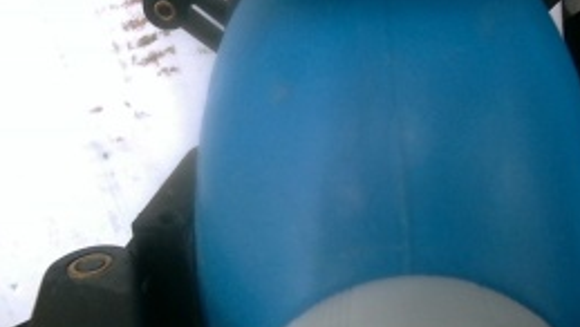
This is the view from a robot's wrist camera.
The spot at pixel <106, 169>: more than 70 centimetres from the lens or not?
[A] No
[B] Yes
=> [A]
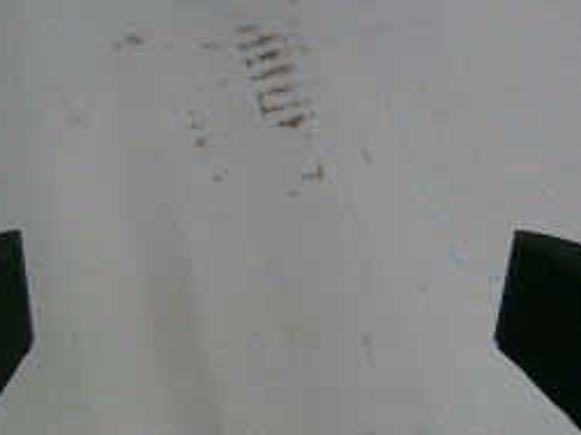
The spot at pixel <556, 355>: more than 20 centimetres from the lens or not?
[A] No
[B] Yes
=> [A]
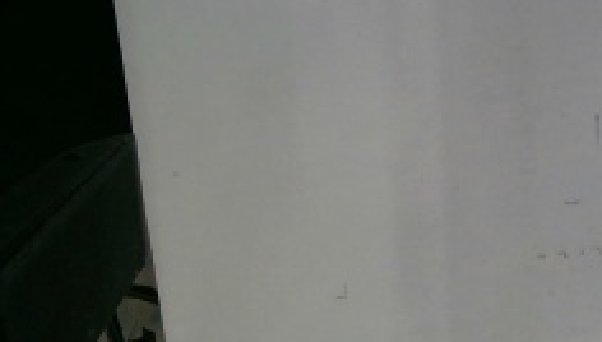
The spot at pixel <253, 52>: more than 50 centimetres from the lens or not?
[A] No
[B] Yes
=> [A]
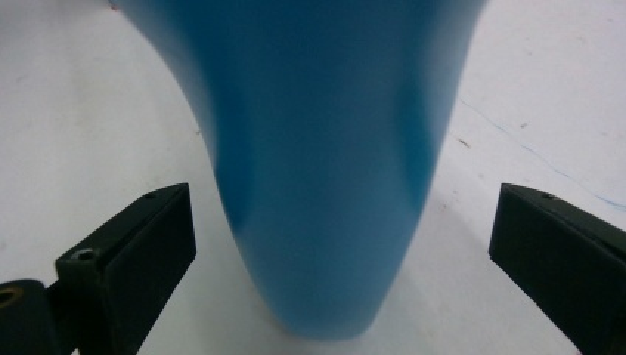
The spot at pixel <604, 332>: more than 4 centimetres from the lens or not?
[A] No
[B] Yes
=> [B]
